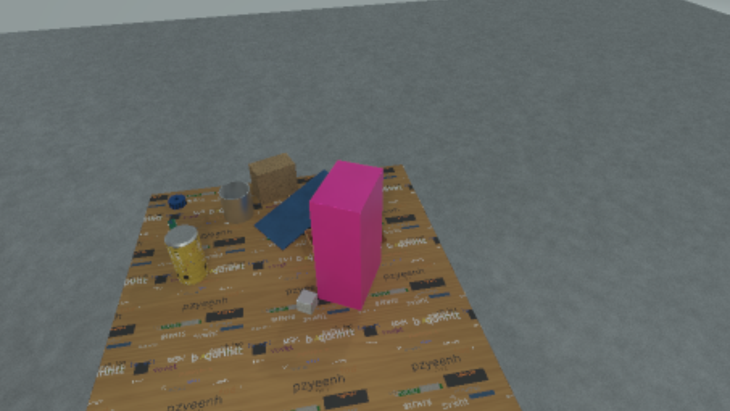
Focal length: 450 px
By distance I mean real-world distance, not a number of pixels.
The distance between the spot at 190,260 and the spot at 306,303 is 26.0 cm.
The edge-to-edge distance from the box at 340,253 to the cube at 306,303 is 1.1 cm.
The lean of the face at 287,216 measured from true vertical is 78 degrees.
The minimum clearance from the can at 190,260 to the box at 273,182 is 23.0 cm.
